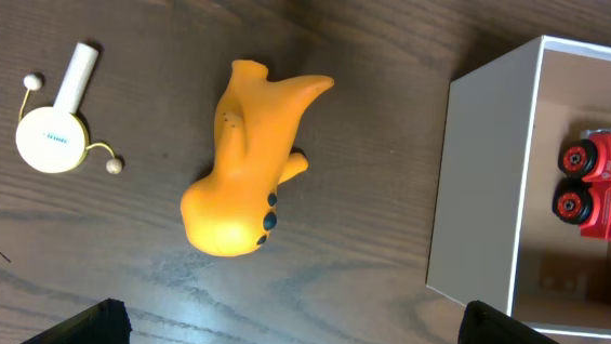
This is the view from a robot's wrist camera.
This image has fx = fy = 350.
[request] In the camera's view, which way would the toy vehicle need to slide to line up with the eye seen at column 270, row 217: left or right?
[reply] left
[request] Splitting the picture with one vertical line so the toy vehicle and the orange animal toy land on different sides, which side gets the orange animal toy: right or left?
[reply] left
